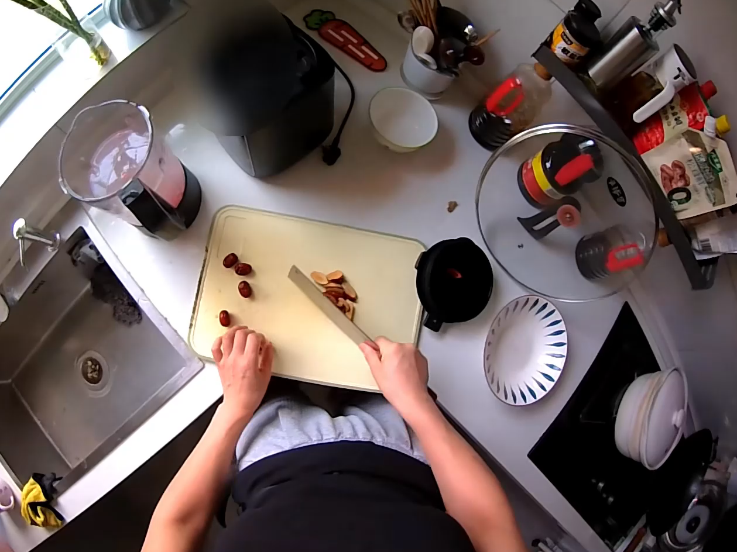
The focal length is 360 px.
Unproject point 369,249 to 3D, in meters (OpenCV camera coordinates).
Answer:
(0.001, -0.045, 0.628)

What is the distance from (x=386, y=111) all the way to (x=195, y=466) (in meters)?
0.66

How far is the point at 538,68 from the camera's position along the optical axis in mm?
480

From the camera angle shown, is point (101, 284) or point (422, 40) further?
point (101, 284)

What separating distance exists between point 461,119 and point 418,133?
144mm

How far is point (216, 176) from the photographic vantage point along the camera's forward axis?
599 millimetres

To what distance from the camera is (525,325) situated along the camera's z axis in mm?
658

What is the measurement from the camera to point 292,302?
0.59 meters

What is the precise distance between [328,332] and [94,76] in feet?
2.05

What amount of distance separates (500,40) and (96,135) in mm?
831

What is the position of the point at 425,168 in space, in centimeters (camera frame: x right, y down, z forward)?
(11.4, -20.2, 66.4)

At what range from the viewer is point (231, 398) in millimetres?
500

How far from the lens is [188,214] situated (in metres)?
0.56

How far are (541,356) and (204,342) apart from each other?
631mm

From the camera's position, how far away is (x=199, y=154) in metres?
0.60

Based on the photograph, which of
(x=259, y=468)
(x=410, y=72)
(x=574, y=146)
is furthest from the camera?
(x=410, y=72)

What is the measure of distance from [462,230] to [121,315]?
770 millimetres

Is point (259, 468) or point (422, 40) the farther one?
point (422, 40)

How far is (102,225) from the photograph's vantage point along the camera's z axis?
1.790 ft

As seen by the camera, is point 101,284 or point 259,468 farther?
point 101,284

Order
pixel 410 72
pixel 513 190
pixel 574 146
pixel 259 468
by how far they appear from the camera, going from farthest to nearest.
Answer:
pixel 513 190 → pixel 410 72 → pixel 574 146 → pixel 259 468

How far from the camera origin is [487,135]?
667 mm

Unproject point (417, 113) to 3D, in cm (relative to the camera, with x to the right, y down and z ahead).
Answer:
(10.1, -29.2, 61.3)
